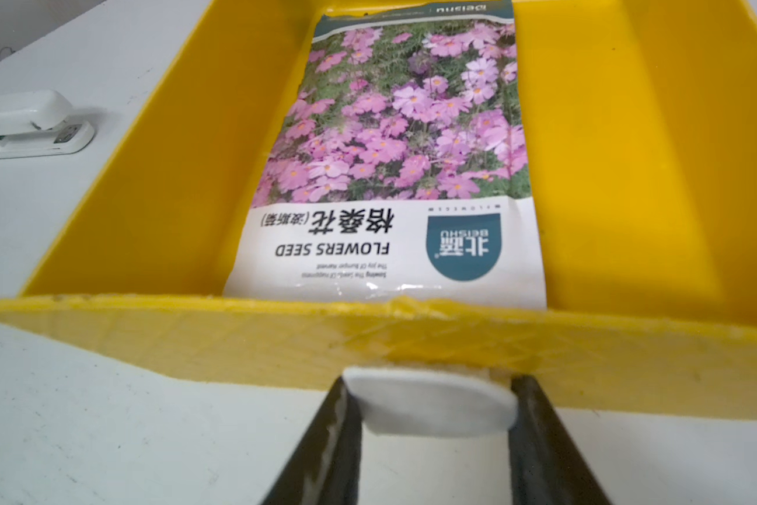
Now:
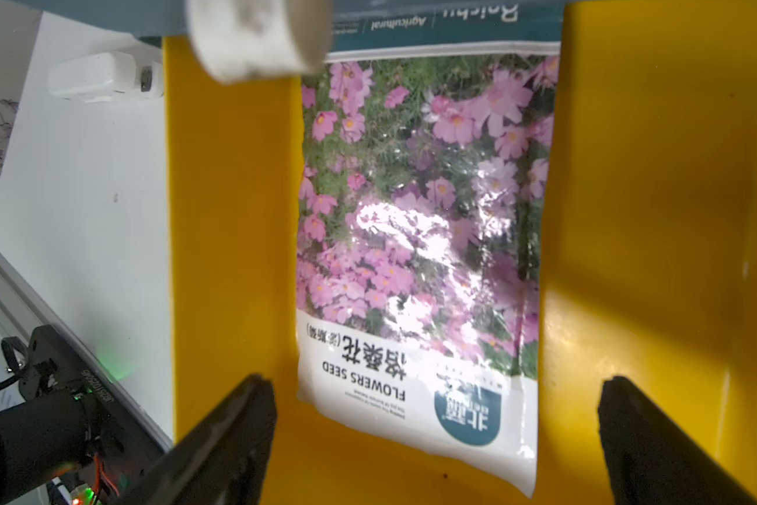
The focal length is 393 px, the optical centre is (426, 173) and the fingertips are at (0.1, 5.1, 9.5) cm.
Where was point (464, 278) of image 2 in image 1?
[456, 136]
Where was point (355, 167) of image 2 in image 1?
[358, 76]
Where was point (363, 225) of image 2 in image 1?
[360, 112]
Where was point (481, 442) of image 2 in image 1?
[482, 270]
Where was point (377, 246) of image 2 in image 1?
[371, 126]
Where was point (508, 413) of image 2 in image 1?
[508, 230]
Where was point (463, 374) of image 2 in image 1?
[458, 209]
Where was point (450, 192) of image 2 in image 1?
[443, 83]
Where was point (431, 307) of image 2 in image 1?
[423, 164]
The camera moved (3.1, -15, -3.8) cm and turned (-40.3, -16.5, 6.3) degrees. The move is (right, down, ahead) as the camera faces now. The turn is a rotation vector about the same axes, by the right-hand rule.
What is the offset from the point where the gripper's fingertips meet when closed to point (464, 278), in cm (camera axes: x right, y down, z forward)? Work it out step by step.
Same point in image 1: (456, 136)
Lens distortion: small
Corrected for the turn = (456, 136) rotated by (40.3, 16.5, -6.3) degrees = (596, -268)
Shift in y = -268 - 278 = -546 px
Pixels from centre = -268 - 173 = -441 px
Depth = (focal length * move down - pixels from centre * move ahead) / shift = (393 * (-15) - (-441) * (-3.8)) / (-546) = (-5895 - 1675.8) / (-546) = -7570.8 / (-546) = 13.9 cm
Right of the camera ≈ 1.4 cm
Down from the camera ≈ 3.4 cm
Offset = (right, down, depth) - fingertips = (1.4, 3.4, 13.9) - (0.1, 5.1, 9.5) = (1.3, -1.7, 4.4) cm
Between the fingers? no
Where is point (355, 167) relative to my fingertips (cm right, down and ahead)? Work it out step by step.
Same point in image 1: (358, 76)
Lens distortion: small
Corrected for the turn = (358, 76) rotated by (40.3, 16.5, -6.3) degrees = (432, -355)
Shift in y = -355 - 167 = -522 px
Pixels from centre = -355 - 173 = -528 px
Depth = (focal length * move down - pixels from centre * move ahead) / shift = (393 * (-15) - (-528) * (-3.8)) / (-522) = (-5895 - 2006.4) / (-522) = -7901.4 / (-522) = 15.1 cm
Right of the camera = (x - centre x) * depth / focal length = (355 - 426) * 15.1 / 393 = -2.7 cm
Down from the camera = (y - centre y) * depth / focal length = (167 - 173) * 15.1 / 393 = -0.2 cm
Offset = (right, down, depth) - fingertips = (-2.7, -0.2, 15.1) - (0.1, 5.1, 9.5) = (-2.8, -5.3, 5.6) cm
Between the fingers? no
